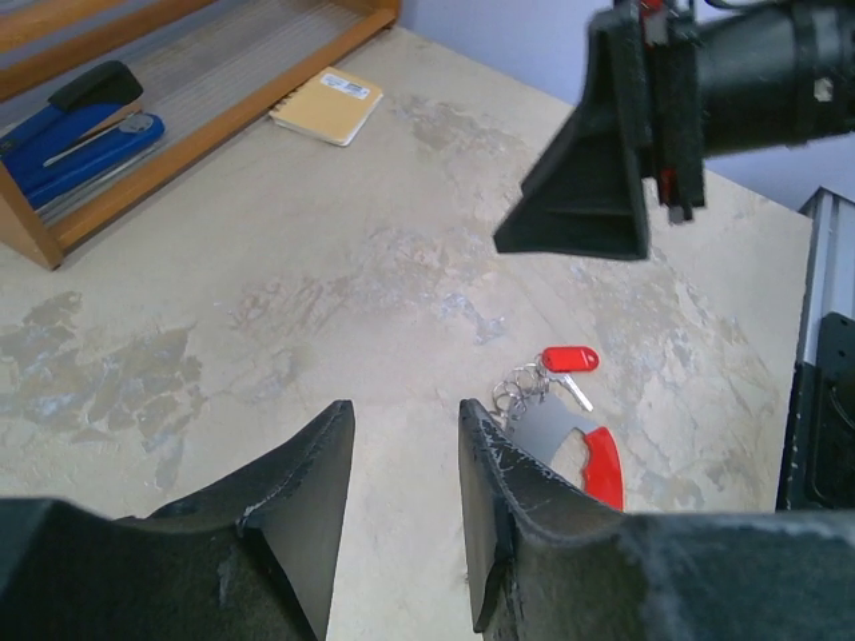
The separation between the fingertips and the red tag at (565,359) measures 0.29 meters.
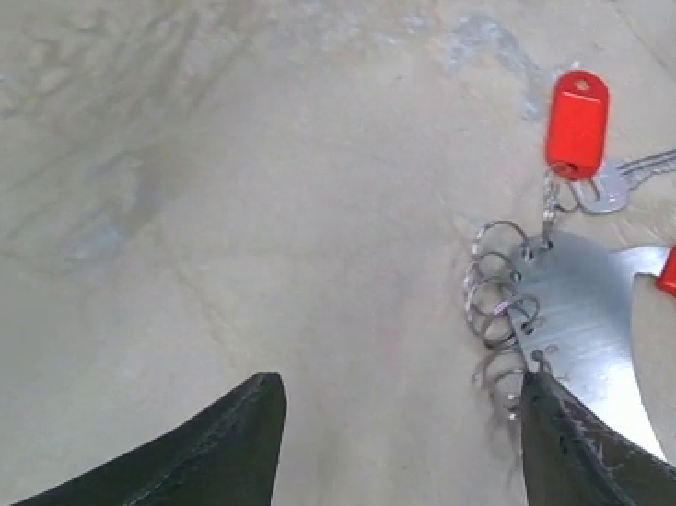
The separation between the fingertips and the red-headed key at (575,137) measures 0.16 meters.
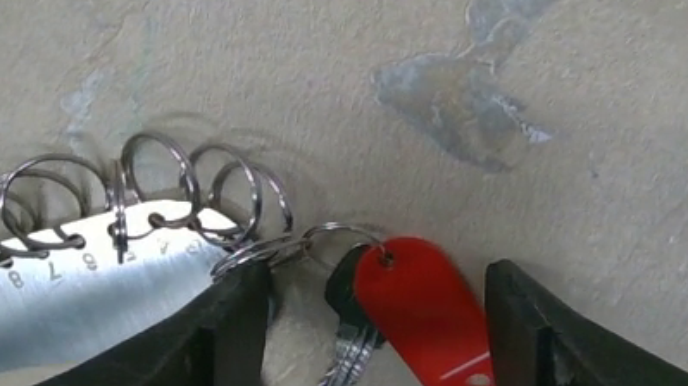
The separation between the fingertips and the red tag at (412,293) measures 0.01 meters.
